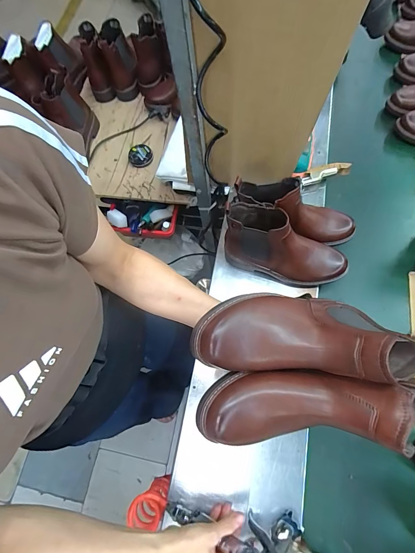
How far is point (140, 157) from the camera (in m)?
0.851
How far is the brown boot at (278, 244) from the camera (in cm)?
57.9
